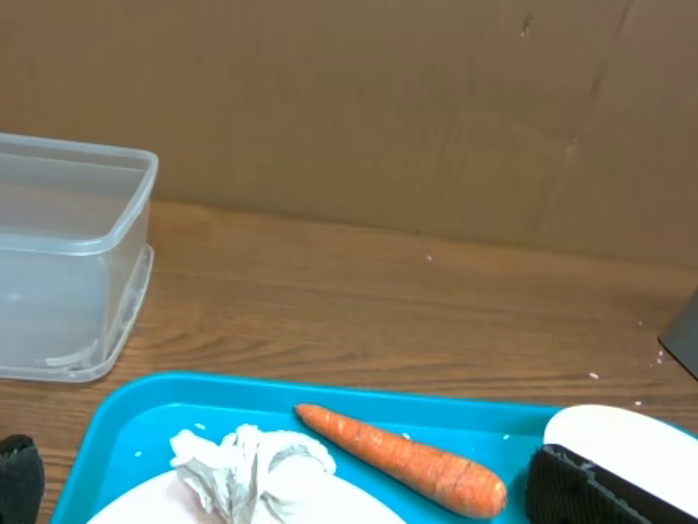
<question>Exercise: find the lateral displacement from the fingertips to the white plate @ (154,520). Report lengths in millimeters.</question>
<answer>left: 64 millimetres</answer>
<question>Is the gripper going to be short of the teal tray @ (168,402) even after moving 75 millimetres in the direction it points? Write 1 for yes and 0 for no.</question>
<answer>1</answer>
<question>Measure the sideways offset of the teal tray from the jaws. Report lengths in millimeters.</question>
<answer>left: 74 millimetres</answer>
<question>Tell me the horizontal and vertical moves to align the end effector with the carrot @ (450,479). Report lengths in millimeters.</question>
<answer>right: 89 millimetres; down: 144 millimetres</answer>
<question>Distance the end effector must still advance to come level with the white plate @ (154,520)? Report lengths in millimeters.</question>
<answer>100 millimetres</answer>
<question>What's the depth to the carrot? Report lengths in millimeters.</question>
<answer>275 millimetres</answer>
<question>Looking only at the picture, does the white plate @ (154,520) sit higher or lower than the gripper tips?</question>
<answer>lower</answer>
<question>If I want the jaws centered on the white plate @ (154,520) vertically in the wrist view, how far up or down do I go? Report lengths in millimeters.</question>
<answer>down: 140 millimetres</answer>
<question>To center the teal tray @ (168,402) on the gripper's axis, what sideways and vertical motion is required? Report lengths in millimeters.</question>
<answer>left: 74 millimetres; down: 137 millimetres</answer>
